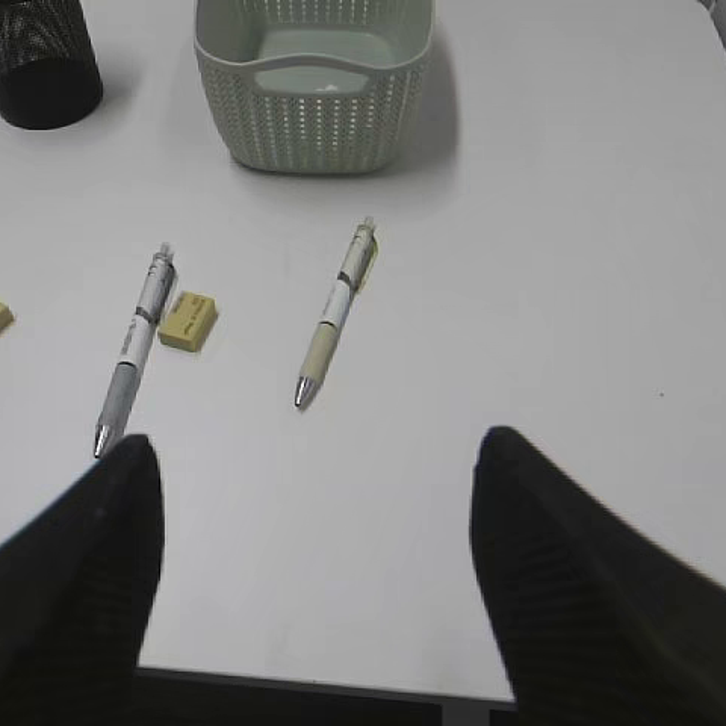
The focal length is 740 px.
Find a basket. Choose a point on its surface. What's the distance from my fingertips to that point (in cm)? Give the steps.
Where the fingertips would meet: at (321, 490), depth ~ 12.1 cm
Basket: at (313, 82), depth ~ 46.4 cm
Forward = object depth - fingertip depth = 46.4 - 12.1 = 34.3 cm
Right of the fingertips ~ -0.8 cm
Down from the fingertips ~ -18.3 cm
Distance = sqrt(forward**2 + right**2 + down**2) = sqrt(34.3**2 + (-0.8)**2 + (-18.3)**2) = 38.9 cm
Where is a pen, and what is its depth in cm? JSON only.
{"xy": [363, 248], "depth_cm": 44.9}
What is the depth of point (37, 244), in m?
0.461
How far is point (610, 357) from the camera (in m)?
0.411
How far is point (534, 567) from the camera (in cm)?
9.4
